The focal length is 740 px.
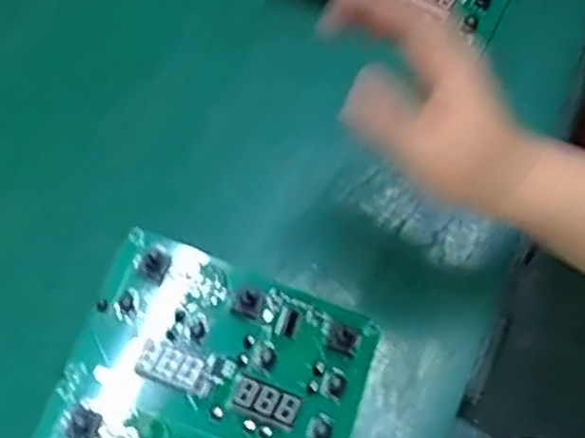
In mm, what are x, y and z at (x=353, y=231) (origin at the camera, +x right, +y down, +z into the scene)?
(48, 10, 600)

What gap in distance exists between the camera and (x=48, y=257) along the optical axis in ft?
2.16

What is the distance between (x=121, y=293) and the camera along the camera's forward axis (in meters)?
0.43

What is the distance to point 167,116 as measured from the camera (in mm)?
614

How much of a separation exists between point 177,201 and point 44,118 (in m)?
0.14

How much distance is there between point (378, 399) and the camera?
0.45 m

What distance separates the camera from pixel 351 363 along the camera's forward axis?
0.45 meters

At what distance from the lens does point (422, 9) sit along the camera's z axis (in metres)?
0.57

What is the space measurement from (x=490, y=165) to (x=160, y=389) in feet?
0.72

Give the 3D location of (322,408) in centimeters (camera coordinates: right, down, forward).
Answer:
(1.7, 11.1, 43.5)

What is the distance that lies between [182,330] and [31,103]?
30.5cm

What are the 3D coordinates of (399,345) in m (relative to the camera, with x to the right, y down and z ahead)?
(0.065, 0.078, 0.461)

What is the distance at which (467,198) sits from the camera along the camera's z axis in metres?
0.41

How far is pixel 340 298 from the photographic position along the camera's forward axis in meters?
0.62

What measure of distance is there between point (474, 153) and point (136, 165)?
1.099 feet

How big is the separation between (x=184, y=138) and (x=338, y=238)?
15.2cm

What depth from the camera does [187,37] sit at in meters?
0.58

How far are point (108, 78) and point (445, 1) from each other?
27.5 cm
